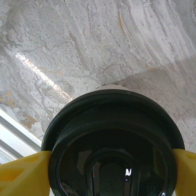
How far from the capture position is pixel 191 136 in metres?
0.205

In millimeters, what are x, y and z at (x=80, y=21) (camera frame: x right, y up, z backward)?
(-19, 86, -180)

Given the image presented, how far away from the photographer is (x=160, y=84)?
7.51 inches

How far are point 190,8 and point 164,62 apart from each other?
0.209ft

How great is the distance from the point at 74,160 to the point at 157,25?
0.165 meters

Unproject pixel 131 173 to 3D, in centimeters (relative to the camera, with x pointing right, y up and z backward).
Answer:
(1.7, -3.9, -8.1)

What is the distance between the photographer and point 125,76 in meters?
0.192

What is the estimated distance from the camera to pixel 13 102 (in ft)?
0.701

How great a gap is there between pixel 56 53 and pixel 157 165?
16.3cm

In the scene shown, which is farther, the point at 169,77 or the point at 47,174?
the point at 169,77

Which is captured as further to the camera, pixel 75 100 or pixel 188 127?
pixel 188 127

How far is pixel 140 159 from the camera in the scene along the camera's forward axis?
0.080 meters

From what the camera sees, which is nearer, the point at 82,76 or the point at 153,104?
the point at 153,104

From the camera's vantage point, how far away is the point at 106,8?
17.4cm

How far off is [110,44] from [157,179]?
0.483 feet

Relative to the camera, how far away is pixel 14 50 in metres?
0.196

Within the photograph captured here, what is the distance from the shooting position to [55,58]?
0.635 feet
